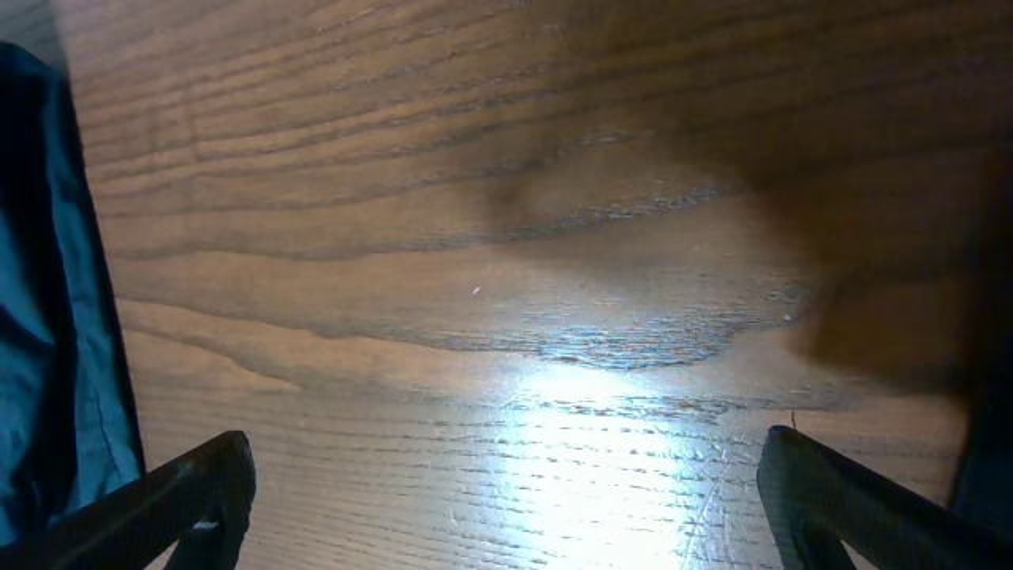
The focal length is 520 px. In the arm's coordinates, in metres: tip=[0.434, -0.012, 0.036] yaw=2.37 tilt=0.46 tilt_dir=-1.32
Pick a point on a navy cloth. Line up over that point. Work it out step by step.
Navy cloth: at (72, 458)
Spot straight below the gripper: (570, 383)
Error right in the picture: about -0.254 m
Error up in the picture: about -0.084 m
Picture right, in the arm's axes = (cos(yaw), sin(yaw)) = (cos(2.37), sin(2.37)) = (-0.717, 0.697)
Picture up, in the arm's axes = (-sin(yaw), cos(yaw)) = (-0.697, -0.717)
Move = error right * picture right + error up * picture up = -0.254 * (-0.717, 0.697) + (-0.084) * (-0.697, -0.717) = (0.241, -0.117) m
Goal = tip + move = (0.434, -0.012) + (0.241, -0.117) = (0.675, -0.129) m
Length of the move = sqrt(0.241^2 + (-0.117)^2) = 0.268 m
Lined up to begin with (within 0.02 m)? 0.268 >= 0.02, so no
